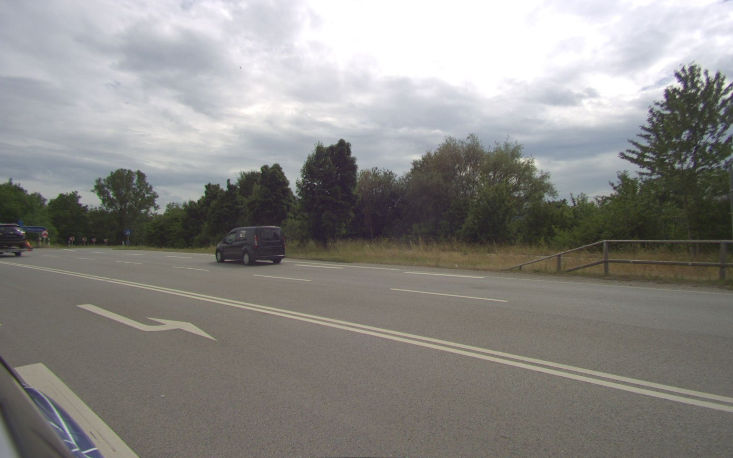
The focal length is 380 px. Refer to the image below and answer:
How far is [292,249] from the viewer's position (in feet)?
54.7

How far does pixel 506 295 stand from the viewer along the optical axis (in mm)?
8785

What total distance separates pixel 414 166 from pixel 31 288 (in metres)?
34.7

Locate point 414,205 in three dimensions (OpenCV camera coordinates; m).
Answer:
(4.96, -1.98, 35.17)

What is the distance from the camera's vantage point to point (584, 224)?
2302 cm

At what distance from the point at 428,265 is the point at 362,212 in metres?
21.9

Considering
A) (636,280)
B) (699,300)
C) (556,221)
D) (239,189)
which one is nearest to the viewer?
(699,300)

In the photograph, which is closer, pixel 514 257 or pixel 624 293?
pixel 624 293

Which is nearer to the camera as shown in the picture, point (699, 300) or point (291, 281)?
point (699, 300)

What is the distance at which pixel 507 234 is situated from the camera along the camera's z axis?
26.2 meters

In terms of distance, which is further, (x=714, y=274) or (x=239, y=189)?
(x=239, y=189)

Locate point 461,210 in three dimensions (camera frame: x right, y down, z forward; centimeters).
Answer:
(830, -137, 3138)

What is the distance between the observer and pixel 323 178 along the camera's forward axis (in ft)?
92.4

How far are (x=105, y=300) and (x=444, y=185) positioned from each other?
1085 inches

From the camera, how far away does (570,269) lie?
39.5ft

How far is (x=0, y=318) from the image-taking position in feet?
23.0

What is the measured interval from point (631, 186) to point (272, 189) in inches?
1103

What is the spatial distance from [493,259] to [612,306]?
13180mm

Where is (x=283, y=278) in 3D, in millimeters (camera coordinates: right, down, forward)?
(-2622, 1663, 12821)

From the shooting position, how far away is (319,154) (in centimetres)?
2943

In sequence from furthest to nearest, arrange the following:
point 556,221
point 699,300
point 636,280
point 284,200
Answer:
point 284,200, point 556,221, point 636,280, point 699,300

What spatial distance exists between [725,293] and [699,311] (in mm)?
2615

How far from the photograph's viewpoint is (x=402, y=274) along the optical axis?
1331 cm
